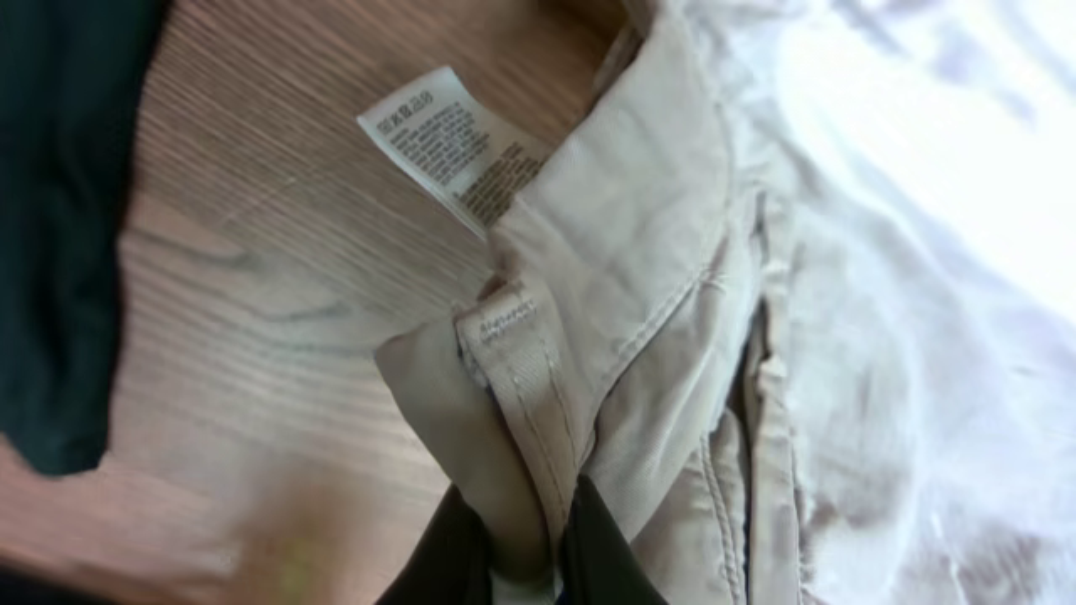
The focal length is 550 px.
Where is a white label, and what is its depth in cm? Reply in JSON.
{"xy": [473, 158], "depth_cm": 19.0}
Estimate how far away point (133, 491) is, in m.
0.242
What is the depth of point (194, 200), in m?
0.193
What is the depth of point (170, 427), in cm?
22.9
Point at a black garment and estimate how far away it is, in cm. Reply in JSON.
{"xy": [76, 42], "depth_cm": 16.1}
